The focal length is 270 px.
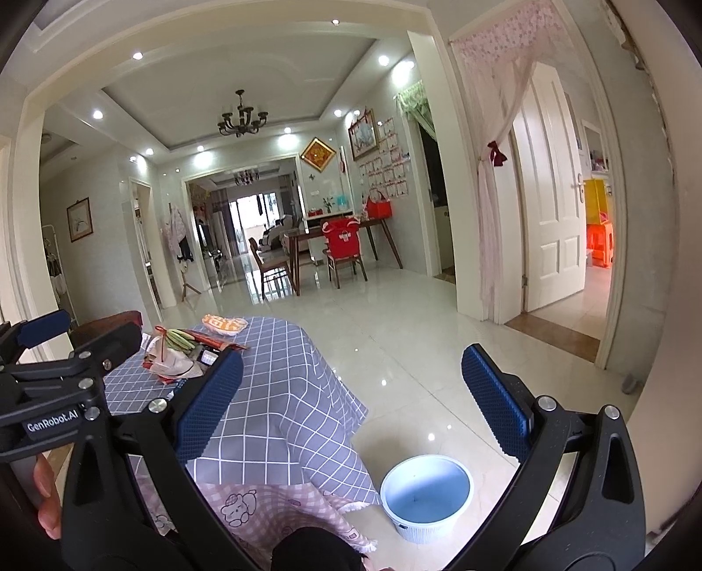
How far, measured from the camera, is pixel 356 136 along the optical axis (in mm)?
3883

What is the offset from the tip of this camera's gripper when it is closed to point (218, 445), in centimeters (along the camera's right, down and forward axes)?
(-17.3, 18.6, 13.1)

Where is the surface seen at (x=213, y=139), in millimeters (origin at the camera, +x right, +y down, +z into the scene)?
(-2318, -2177, 3665)

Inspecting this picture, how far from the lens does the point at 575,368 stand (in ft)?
3.32

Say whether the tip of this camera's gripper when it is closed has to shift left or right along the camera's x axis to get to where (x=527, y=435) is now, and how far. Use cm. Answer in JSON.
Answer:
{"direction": "right", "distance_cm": 5.3}

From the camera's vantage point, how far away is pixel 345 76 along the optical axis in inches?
110.95

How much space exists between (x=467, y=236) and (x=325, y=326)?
1349mm

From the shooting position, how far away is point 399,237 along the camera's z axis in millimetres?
3501

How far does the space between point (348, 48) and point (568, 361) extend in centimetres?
328.2

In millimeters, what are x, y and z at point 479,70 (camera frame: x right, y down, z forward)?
(782, -1234, 1196)

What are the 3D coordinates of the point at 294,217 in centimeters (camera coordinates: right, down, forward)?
(-116.3, -105.6, 523.7)

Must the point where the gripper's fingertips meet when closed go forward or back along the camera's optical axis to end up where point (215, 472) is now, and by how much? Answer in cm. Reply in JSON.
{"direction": "forward", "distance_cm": 10.2}

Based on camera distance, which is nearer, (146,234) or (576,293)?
(576,293)

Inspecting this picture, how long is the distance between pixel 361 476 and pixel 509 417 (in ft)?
1.78

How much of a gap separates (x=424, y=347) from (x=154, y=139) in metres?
4.24

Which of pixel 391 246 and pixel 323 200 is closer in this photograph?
pixel 391 246

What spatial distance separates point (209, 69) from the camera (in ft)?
6.13

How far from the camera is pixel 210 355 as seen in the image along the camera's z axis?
0.44 metres

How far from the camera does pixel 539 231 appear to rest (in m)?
1.61

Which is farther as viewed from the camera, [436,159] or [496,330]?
[436,159]

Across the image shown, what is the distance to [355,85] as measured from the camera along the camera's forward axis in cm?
294.9

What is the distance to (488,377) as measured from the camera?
0.282ft

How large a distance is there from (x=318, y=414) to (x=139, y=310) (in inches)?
135.75

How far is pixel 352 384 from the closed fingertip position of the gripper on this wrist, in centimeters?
143.0

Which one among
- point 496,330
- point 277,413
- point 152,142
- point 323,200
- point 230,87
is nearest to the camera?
point 277,413

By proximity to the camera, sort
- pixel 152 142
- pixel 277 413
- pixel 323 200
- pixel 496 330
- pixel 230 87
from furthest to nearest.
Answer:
pixel 323 200
pixel 152 142
pixel 230 87
pixel 496 330
pixel 277 413

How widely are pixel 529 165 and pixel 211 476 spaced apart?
83.98 inches
